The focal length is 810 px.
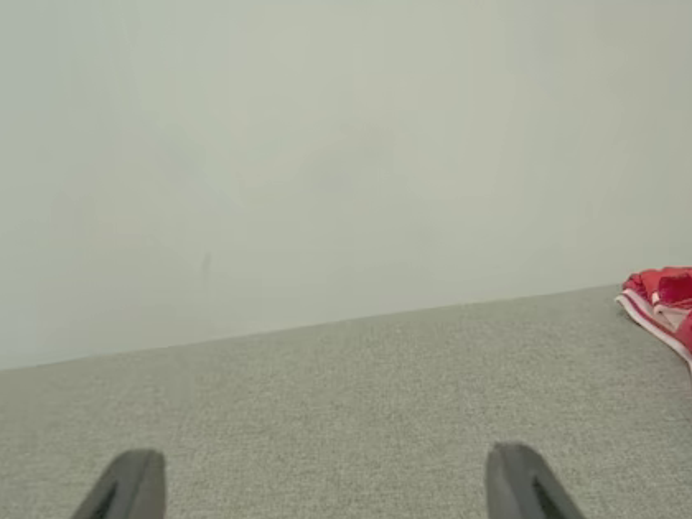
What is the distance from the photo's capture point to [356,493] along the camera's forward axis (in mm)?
307

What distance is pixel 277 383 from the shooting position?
41.6 centimetres

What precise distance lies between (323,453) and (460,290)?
1.215ft

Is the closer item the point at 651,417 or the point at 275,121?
the point at 651,417

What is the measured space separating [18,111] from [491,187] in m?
0.374

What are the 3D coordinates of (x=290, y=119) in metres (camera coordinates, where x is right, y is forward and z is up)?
(-0.043, 0.659, 0.105)

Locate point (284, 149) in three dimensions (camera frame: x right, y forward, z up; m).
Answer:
(-0.049, 0.665, 0.084)

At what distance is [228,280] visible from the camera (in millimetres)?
694

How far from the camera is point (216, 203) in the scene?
2.221 feet

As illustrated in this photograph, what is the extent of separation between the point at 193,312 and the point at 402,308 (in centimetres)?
18.0

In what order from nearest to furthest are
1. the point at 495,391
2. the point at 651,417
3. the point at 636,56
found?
the point at 651,417 < the point at 495,391 < the point at 636,56

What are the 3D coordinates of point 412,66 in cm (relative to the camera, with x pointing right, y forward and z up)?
(4.9, 64.5, 14.0)

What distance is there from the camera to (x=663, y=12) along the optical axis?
2.063 ft

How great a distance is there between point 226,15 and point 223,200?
0.133m

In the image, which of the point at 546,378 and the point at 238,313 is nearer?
the point at 546,378

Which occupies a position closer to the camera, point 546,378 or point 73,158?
point 546,378

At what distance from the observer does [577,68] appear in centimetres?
64.1

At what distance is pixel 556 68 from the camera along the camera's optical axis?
2.104ft

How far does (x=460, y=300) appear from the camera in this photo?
69.1cm

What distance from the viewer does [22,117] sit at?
665mm

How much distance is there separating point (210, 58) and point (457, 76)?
0.609ft

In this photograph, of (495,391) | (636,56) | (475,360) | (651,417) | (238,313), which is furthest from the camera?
(238,313)
